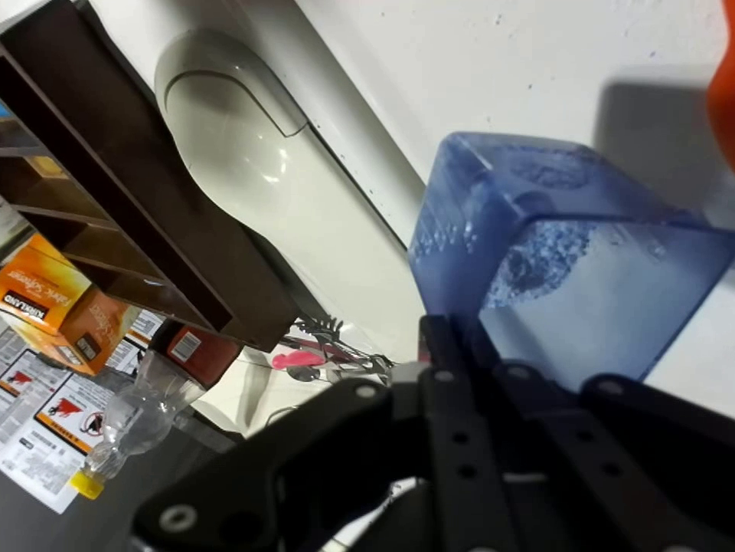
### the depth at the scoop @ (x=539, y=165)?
15.5 centimeters from the camera.

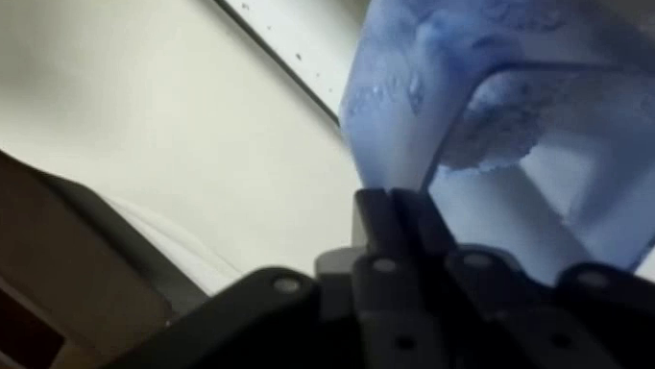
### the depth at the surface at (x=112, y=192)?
30.7 centimeters from the camera.

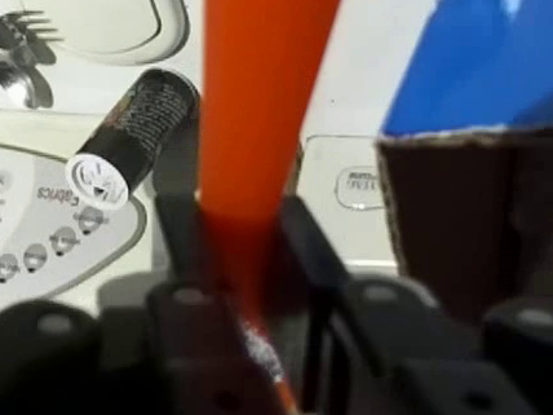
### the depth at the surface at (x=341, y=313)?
13.3 centimeters from the camera.

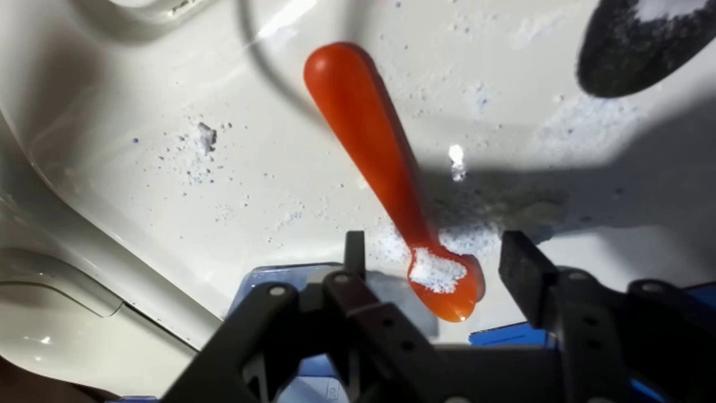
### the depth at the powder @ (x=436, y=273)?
21.5 centimeters from the camera.

